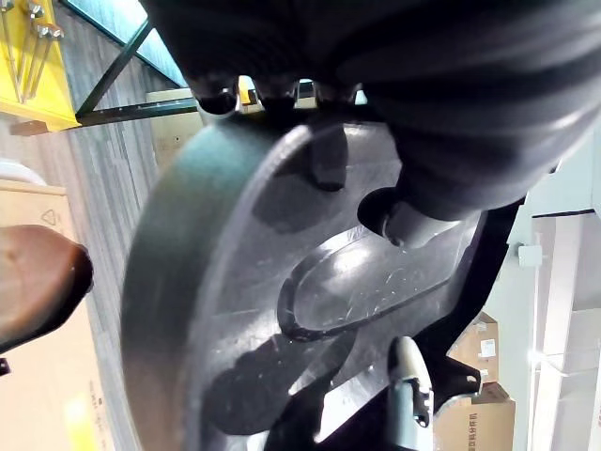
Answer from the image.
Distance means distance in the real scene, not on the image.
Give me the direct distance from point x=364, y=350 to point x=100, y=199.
It comes to 115.3 centimeters.
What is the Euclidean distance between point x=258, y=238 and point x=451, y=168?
Roughly 11.0 centimeters in a straight line.
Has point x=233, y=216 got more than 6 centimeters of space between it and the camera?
yes
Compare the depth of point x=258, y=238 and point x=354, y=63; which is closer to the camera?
Point x=354, y=63 is closest.
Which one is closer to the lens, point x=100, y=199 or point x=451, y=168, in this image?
Pretty sure it's point x=451, y=168.
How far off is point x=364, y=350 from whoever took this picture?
About 28.3 centimeters from the camera.
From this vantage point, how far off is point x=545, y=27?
It's about 6.3 centimeters away.
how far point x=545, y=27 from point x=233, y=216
About 9.9 centimeters, straight-line.
